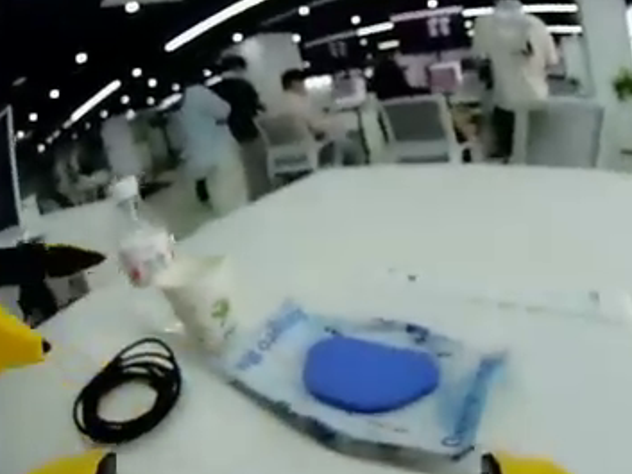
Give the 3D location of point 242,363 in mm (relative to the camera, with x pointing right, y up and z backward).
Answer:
(-60, -104, -295)

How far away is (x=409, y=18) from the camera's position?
2649 mm

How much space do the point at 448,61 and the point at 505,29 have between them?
33.64 inches

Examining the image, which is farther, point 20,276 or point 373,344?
point 373,344

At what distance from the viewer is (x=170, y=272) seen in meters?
0.351

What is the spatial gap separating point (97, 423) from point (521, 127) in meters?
1.435

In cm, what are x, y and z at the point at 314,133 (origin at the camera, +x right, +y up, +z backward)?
(-0.8, 82.4, -292.8)

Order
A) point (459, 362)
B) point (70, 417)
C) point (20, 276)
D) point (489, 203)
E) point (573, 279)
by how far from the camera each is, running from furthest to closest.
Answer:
point (489, 203) → point (573, 279) → point (70, 417) → point (459, 362) → point (20, 276)

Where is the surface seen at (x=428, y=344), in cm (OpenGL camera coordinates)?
(8.9, -8.1, -27.8)

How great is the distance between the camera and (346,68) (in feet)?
10.634

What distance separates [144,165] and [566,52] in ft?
20.424

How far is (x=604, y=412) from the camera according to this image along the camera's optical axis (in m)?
0.175

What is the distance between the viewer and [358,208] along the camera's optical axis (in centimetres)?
68.8

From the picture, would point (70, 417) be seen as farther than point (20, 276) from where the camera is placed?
Yes

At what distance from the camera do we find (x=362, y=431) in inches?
7.99

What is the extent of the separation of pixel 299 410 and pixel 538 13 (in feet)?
20.979

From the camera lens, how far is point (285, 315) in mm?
330

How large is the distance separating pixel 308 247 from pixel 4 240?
1.741 feet

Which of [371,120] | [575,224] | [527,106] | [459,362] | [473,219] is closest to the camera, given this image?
[459,362]

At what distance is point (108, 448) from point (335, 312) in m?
0.245

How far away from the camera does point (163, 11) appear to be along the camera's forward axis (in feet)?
11.967

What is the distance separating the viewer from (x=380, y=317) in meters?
0.340

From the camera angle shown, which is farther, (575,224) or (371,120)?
(371,120)
